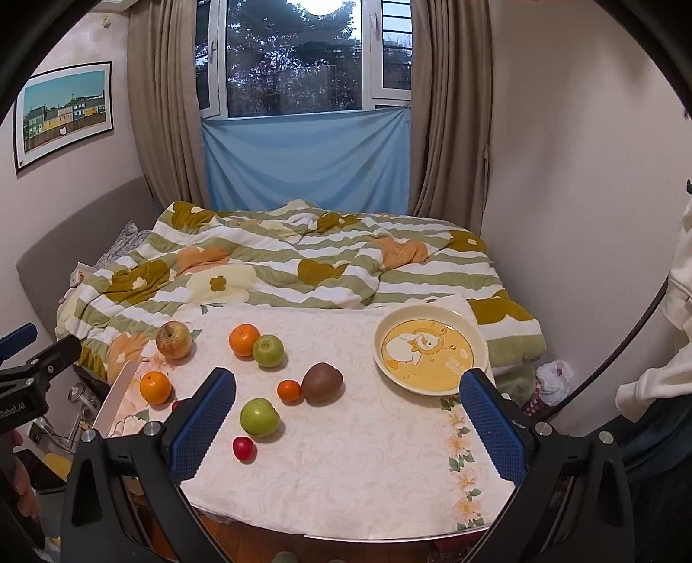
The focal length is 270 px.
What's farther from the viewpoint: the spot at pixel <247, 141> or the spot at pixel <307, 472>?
The farther one is the spot at pixel <247, 141>.
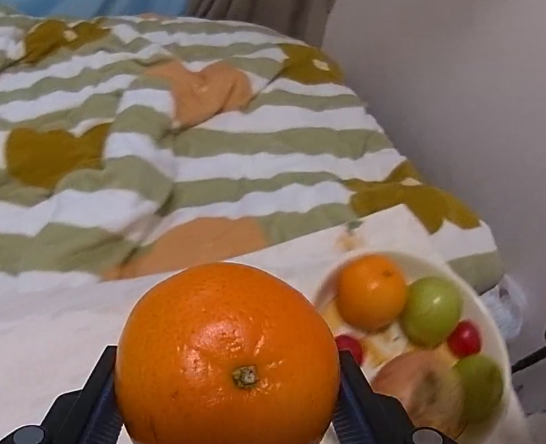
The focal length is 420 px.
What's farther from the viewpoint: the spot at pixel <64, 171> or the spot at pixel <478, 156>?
The farther one is the spot at pixel <478, 156>.
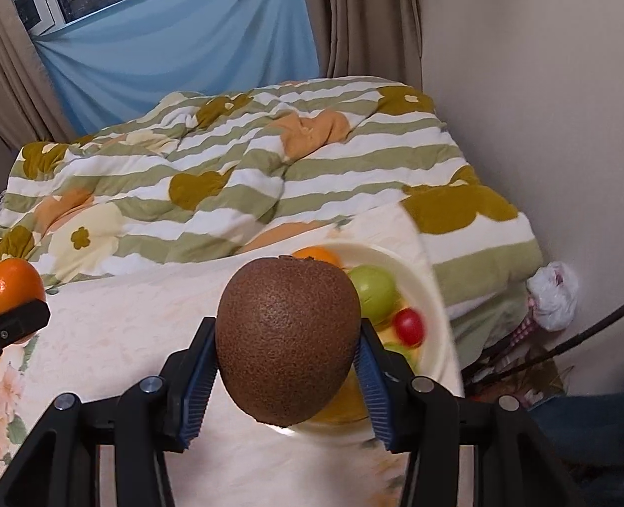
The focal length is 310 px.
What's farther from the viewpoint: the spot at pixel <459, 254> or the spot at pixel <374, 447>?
The farther one is the spot at pixel <459, 254>.
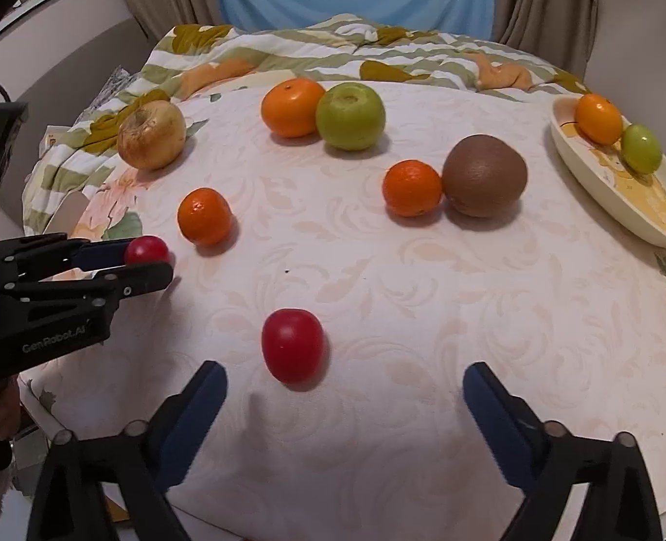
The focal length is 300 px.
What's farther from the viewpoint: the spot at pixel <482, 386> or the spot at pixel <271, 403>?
The farther one is the spot at pixel <271, 403>.
